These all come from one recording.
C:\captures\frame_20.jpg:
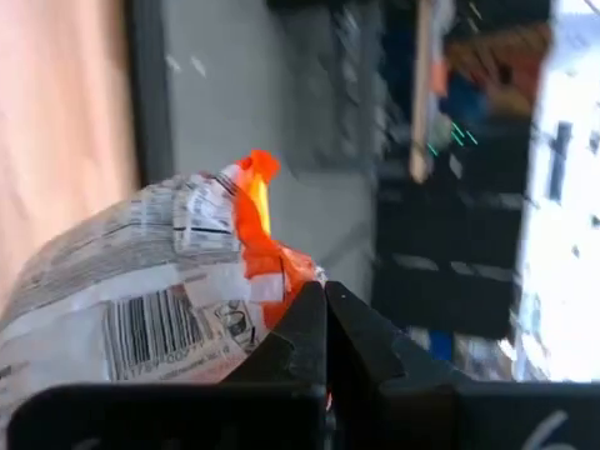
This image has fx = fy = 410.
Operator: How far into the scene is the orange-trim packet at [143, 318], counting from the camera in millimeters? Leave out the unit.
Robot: 106
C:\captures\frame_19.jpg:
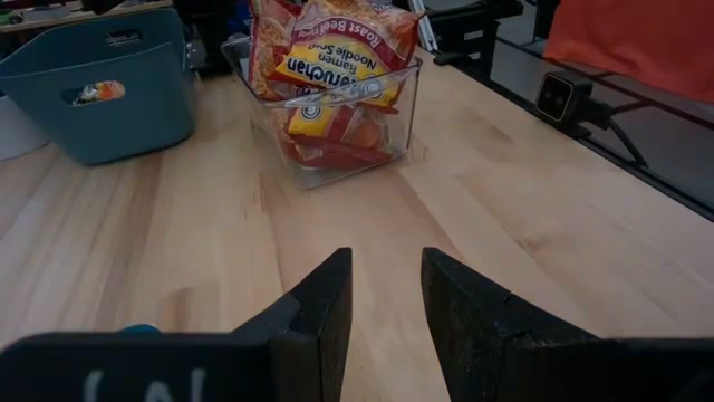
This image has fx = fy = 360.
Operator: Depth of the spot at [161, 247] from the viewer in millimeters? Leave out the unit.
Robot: 325
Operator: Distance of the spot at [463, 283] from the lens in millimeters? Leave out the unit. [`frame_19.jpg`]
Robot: 80
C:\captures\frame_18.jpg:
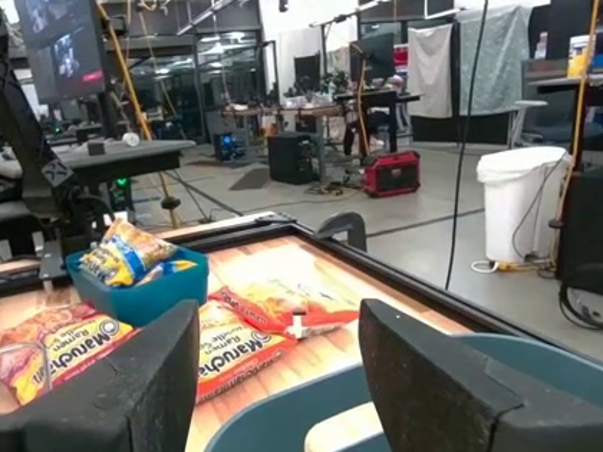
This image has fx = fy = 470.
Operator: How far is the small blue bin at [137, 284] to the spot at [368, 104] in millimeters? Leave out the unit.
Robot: 4078
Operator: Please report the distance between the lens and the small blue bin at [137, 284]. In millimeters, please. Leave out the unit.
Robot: 522
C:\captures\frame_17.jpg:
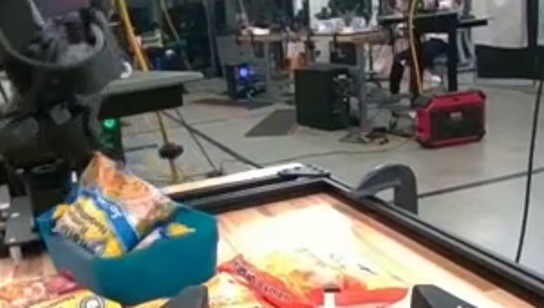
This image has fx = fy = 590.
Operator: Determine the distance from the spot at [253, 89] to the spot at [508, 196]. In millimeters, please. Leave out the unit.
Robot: 3018
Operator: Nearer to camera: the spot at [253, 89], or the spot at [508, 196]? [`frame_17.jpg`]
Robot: spot at [508, 196]
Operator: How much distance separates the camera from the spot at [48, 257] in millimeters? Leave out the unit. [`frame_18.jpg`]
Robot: 696
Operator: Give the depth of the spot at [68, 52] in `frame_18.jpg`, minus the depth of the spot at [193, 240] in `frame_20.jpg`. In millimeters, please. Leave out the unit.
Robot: 1042
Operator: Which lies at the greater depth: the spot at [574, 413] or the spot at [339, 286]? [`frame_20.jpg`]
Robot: spot at [339, 286]
